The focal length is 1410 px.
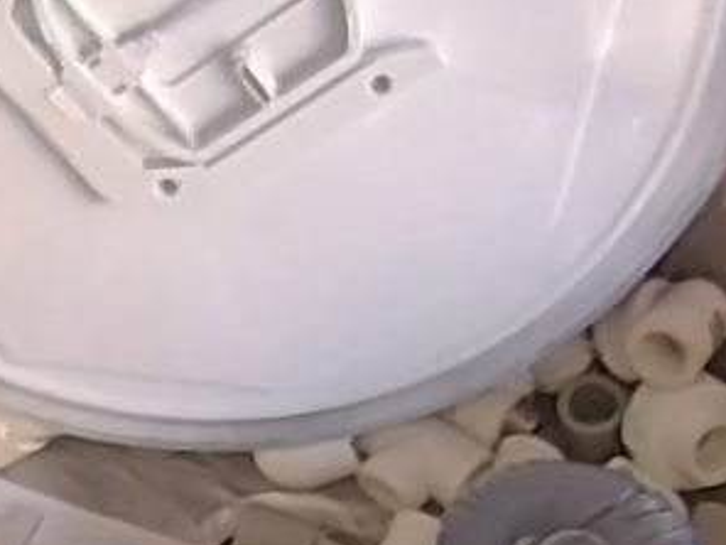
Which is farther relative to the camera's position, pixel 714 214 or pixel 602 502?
pixel 714 214

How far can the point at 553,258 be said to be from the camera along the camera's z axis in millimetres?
597

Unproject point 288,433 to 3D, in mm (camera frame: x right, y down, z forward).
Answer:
(-35, 75, 658)

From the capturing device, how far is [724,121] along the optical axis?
0.581 metres

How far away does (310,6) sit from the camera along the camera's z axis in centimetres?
52.6

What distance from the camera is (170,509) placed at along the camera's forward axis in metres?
0.690

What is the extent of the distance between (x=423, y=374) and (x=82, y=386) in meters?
0.152

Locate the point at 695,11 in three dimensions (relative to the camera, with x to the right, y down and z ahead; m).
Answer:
(0.128, -0.100, 0.543)

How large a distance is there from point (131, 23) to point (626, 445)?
304 millimetres

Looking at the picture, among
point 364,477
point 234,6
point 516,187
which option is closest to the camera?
point 234,6

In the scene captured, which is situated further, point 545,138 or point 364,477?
point 364,477

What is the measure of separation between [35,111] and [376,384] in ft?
0.640

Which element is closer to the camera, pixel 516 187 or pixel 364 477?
pixel 516 187

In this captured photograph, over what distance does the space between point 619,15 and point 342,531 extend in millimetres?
286

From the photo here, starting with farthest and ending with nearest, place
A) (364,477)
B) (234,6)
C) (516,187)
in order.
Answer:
1. (364,477)
2. (516,187)
3. (234,6)

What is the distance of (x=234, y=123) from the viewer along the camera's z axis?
21.50 inches

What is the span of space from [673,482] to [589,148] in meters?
0.167

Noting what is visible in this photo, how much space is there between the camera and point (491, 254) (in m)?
0.601

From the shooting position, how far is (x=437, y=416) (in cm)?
68.4

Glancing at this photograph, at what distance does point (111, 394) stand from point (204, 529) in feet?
0.312

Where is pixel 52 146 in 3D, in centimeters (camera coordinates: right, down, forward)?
(-12.0, -4.9, 55.0)

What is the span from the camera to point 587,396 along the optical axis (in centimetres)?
67.7

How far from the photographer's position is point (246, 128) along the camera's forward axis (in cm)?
54.7
